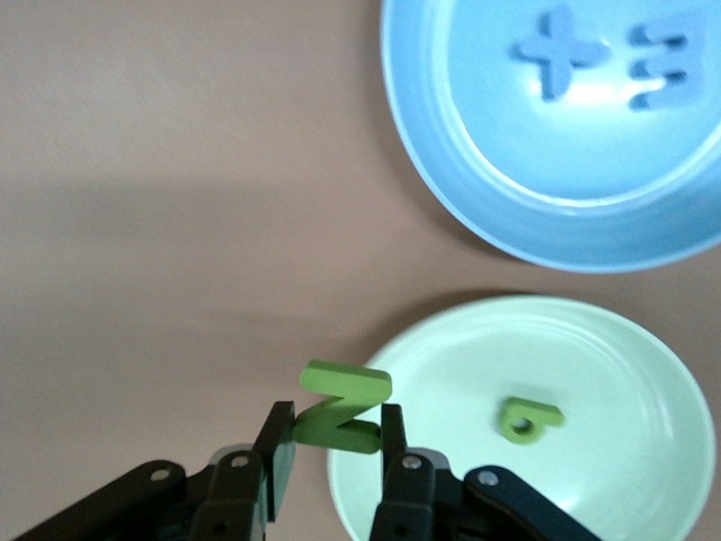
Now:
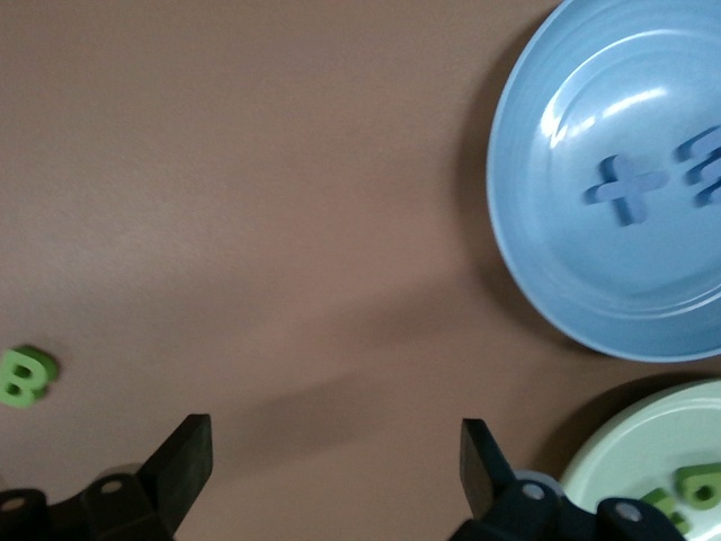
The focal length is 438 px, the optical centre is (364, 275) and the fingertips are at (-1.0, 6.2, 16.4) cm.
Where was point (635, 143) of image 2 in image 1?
[589, 0]
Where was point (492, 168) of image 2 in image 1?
out of view
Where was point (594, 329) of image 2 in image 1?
[476, 210]
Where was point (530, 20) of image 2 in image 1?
out of view
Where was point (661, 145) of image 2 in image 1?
[616, 12]
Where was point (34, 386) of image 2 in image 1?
out of view
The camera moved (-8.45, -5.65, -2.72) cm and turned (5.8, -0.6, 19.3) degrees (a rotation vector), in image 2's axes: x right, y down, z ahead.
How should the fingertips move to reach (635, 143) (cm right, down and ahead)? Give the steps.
Same point in image 1: (589, 0)
Lens distortion: small
Without the rotation = (589, 0) rotated by (-5.8, 0.6, -19.3) degrees = (490, 2)
Parallax in x = 490 − 635 = -145 px
Pixels from centre = 490 − 364 = 126 px
Depth = (focal length × move right − pixels from centre × move ahead) ÷ parallax = (438 × (-8.45) − 126 × (-2.72)) ÷ (-145) = (-3701.1 − (-342.72)) ÷ (-145) = -3358.38 ÷ (-145) = 23.2 cm
Right of the camera ≈ 14.6 cm
Down from the camera ≈ -7.1 cm
From the fingertips = (right, down, depth) − fingertips = (14.6, -7.1, 23.2) − (-1.0, 6.2, 16.4) = (15.6, -13.3, 6.8) cm
Is that point where the fingertips would close? no
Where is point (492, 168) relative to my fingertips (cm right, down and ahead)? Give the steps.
Same point in image 1: out of view, so can't triangulate
Depth ≈ 20.6 cm
Right of the camera = (x − centre x) × depth ÷ focal length = (492 − 364) × 20.6 ÷ 438 = 6.0 cm
Down from the camera = (y − centre y) × depth ÷ focal length = (168 − 275) × 20.6 ÷ 438 = -5.0 cm
From the fingertips = (right, down, depth) − fingertips = (6.0, -5.0, 20.6) − (-1.0, 6.2, 16.4) = (7.0, -11.2, 4.2) cm
Is that point where the fingertips would close? no
